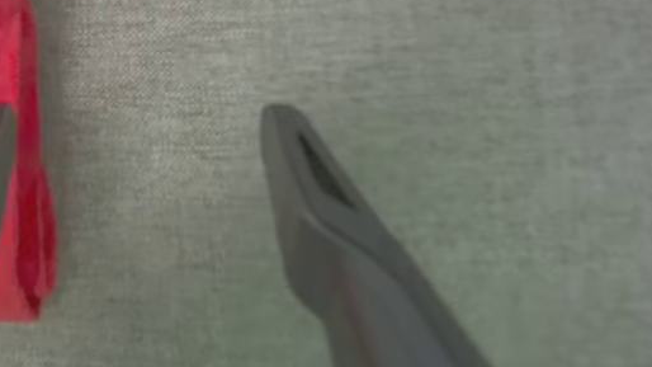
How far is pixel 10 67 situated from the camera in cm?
11.5

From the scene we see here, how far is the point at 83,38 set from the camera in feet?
0.407

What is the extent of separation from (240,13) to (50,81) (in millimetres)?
44

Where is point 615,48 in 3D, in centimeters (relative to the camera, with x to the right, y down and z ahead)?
(5.7, -2.8, 14.3)

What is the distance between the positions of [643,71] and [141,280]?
110 millimetres

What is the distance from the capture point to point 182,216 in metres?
0.130

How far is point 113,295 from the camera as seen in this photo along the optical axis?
5.07 inches

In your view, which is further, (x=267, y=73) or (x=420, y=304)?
(x=267, y=73)

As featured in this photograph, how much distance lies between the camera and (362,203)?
0.302 feet

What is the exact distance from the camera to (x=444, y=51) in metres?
0.137

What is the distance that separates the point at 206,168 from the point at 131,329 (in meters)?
0.037

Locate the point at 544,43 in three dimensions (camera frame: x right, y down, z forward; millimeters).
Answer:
(43, -29, 141)

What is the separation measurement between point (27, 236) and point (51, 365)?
2.8cm

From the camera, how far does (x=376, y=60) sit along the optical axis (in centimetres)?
13.5

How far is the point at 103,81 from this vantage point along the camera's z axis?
4.94 inches

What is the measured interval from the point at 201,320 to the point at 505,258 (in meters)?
0.062

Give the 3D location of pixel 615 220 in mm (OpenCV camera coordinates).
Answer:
(55, 6, 145)

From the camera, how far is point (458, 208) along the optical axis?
14.0 cm

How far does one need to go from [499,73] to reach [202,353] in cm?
8.3

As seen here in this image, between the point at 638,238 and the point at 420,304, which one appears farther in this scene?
the point at 638,238
